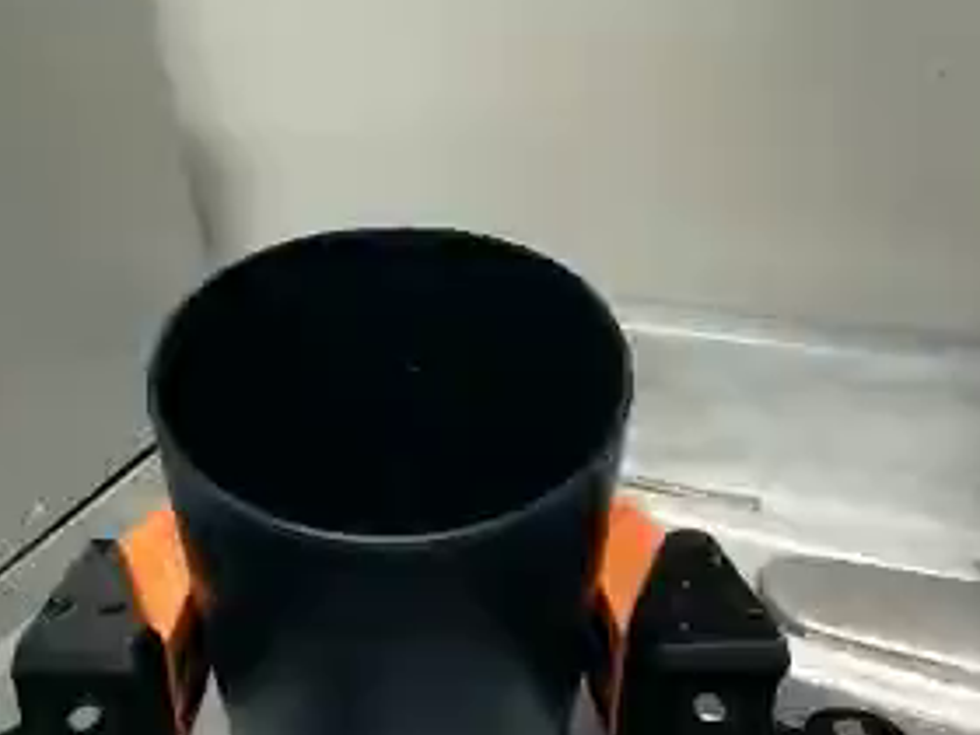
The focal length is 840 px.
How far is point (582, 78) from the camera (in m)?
0.45
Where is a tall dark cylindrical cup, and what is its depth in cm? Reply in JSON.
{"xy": [393, 404], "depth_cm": 17.7}
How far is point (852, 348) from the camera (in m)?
0.43
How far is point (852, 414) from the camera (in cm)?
43.5
